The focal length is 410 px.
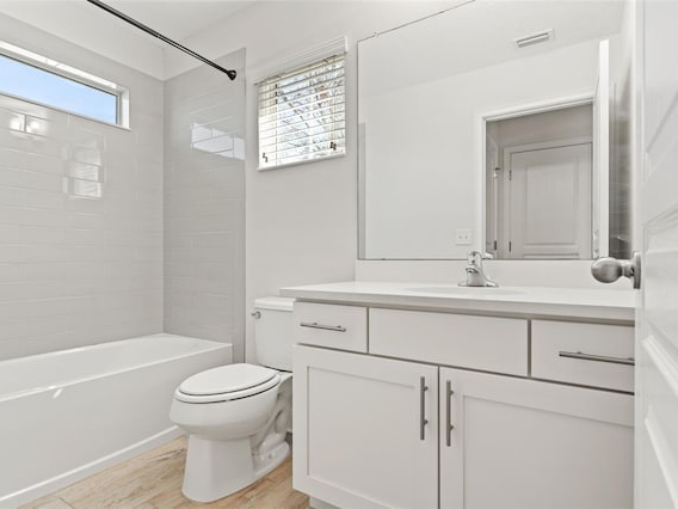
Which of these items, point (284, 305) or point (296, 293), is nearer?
point (296, 293)

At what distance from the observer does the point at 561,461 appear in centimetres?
106

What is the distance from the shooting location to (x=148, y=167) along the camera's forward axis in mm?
2964

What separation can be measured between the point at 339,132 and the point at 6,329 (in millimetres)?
2119

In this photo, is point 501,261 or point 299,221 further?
point 299,221

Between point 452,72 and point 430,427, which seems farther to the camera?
point 452,72

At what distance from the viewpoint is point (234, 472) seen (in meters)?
1.77

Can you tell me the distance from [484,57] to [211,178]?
5.93ft

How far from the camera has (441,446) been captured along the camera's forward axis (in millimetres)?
1230

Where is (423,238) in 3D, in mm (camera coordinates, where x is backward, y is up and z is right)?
(-1856, 73, 384)

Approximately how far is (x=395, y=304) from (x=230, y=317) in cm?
159

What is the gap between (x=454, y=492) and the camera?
121 cm

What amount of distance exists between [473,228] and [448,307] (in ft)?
2.03

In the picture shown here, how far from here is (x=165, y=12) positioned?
2.58 metres

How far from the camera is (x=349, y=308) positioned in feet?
4.70

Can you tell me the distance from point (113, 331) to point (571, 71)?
293cm

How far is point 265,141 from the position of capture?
2.45 metres

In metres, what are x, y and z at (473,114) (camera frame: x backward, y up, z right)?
(-1.73, 0.60, 0.57)

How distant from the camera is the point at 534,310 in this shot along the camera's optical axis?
1079mm

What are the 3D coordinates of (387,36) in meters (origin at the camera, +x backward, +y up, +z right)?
(-1.97, 1.05, 0.23)

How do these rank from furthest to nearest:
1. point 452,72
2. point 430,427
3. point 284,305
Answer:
1. point 284,305
2. point 452,72
3. point 430,427

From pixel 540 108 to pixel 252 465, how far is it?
1.95m

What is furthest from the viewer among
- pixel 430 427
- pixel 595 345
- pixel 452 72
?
pixel 452 72
